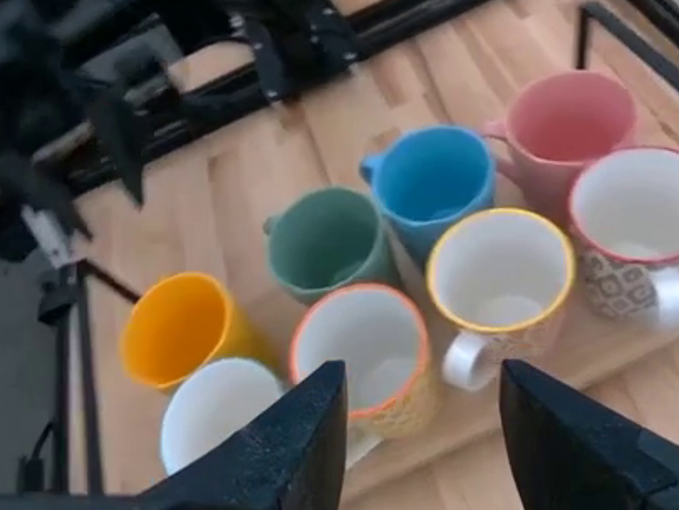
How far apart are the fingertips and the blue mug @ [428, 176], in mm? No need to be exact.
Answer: 345 millimeters
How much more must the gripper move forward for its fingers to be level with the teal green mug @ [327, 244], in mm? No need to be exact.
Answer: 324 millimeters
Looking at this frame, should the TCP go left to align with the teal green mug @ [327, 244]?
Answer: Yes
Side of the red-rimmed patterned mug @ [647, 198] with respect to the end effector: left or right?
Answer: Right
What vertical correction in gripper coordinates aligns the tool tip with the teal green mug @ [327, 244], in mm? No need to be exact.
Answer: Down: 64 millimeters
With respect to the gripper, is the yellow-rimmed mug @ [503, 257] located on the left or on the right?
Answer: Right
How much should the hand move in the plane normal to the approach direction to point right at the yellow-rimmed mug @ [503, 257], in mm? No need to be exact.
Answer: Right: 71 millimeters; down: 51 millimeters
